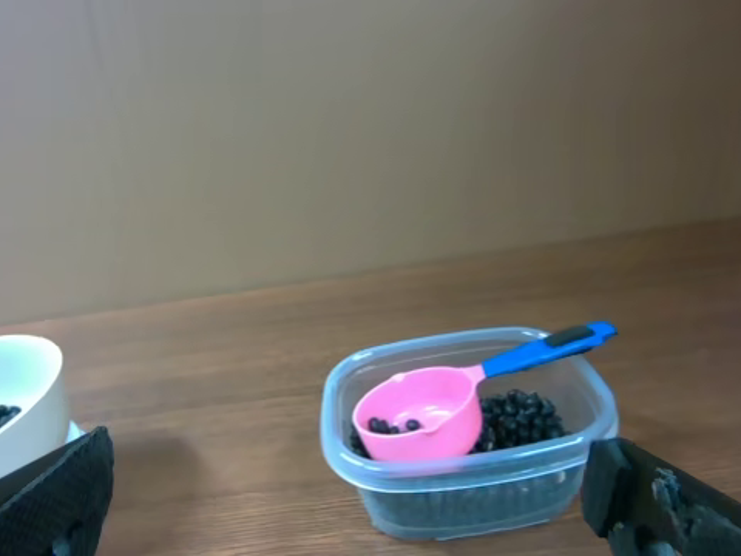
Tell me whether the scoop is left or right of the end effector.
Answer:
right
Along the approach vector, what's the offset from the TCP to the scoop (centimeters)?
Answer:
roughly 18.2 cm
